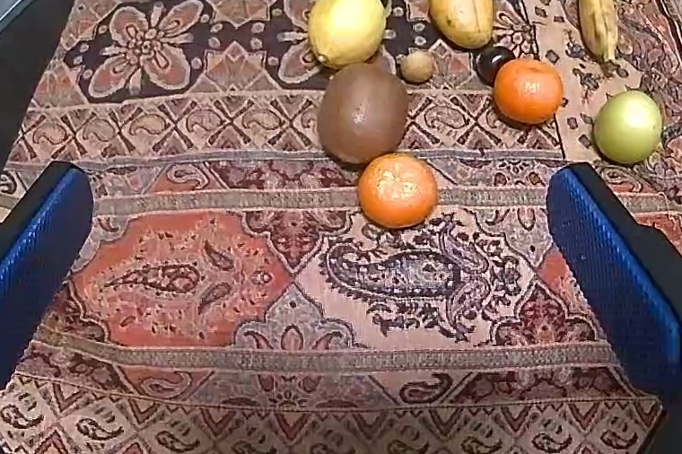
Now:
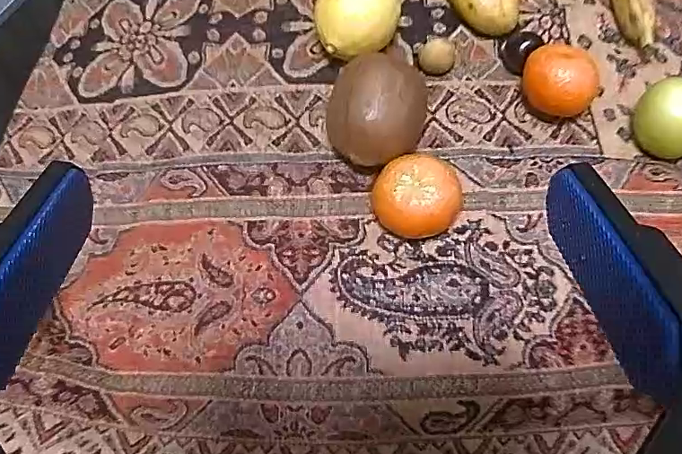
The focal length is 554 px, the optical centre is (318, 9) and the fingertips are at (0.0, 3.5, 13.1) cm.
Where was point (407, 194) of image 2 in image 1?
[389, 188]
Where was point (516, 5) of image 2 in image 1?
[490, 22]
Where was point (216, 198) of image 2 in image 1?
[217, 191]
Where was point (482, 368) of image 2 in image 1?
[454, 344]
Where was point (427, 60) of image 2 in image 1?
[409, 70]
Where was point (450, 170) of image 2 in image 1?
[426, 169]
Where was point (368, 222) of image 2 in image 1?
[354, 213]
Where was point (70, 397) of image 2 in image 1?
[86, 370]
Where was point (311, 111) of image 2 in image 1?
[304, 114]
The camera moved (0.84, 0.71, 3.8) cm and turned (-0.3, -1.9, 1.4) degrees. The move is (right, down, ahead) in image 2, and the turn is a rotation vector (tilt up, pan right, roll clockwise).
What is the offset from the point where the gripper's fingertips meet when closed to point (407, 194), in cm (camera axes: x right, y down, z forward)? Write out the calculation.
In image 1: (389, 188)
Lens distortion: small
With the camera's turn undone = (389, 188) rotated by (0.3, 1.9, -1.4) degrees = (412, 184)
Disparity in y = 184 - 194 = -10 px
Pixels from centre = 184 - 9 = 175 px
Depth = (focal length * move down - pixels from centre * move ahead) / disparity = (554 * 0.71 - 175 * 3.8) / (-10) = (393.34 - 665) / (-10) = -271.66 / (-10) = 27.2 cm
Right of the camera ≈ 4.6 cm
Down from the camera ≈ 9.5 cm
Offset = (right, down, depth) - fingertips = (4.6, 9.5, 27.2) - (0.0, 3.5, 13.1) = (4.6, 6.0, 14.1) cm
Between the fingers? no
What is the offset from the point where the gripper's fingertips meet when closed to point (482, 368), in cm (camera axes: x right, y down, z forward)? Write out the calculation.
In image 1: (454, 344)
Lens distortion: too large to triangulate
Depth ≈ 22.4 cm
Right of the camera ≈ 8.1 cm
Down from the camera ≈ 17.8 cm
Offset = (right, down, depth) - fingertips = (8.1, 17.8, 22.4) - (0.0, 3.5, 13.1) = (8.1, 14.3, 9.3) cm
Between the fingers? no
